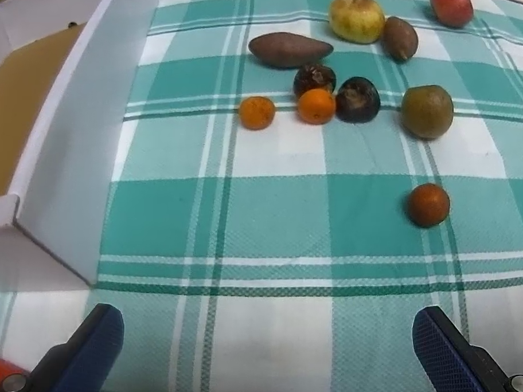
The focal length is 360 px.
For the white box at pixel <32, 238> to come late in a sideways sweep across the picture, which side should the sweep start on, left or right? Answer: right
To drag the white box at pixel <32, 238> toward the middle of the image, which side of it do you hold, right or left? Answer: right
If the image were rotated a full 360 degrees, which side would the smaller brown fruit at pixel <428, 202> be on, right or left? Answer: right
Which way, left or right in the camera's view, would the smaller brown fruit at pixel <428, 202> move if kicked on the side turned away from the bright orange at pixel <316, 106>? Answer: left
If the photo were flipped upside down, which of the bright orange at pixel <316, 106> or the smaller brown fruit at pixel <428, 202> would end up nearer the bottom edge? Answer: the bright orange
